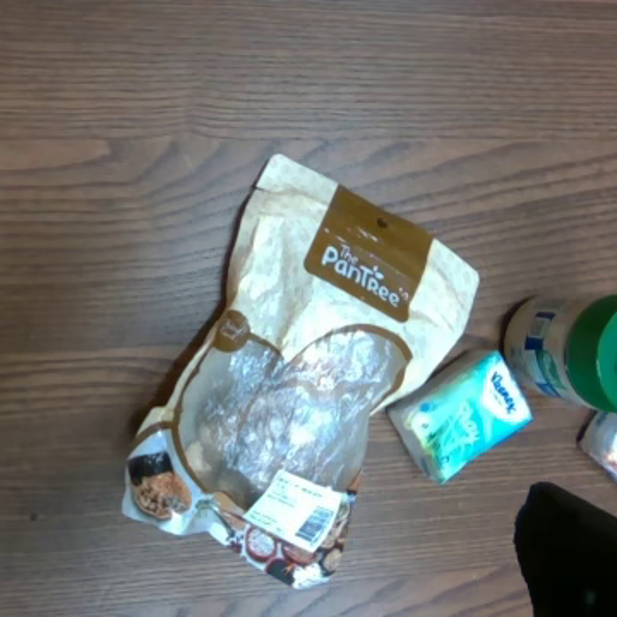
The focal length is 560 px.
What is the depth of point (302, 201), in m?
0.33
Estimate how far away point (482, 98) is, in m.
0.36
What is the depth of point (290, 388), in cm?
30.5
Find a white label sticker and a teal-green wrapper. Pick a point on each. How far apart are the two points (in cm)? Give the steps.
White label sticker: pixel (293, 511), depth ≈ 30.6 cm
Teal-green wrapper: pixel (465, 410), depth ≈ 33.1 cm
Offset across the image ≈ 11.6 cm
Depth offset = 33.1 − 30.6 = 2.5 cm
Distance = √(offset across the image² + depth offset²) = √(11.6² + 2.5²) = 11.9 cm
